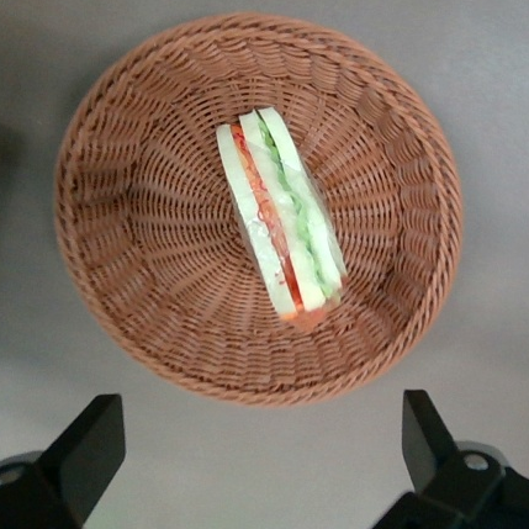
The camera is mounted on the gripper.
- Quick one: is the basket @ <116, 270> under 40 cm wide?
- yes
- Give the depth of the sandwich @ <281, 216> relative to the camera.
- 29.8 cm
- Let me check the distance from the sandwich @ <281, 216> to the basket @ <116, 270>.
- 16.8 cm
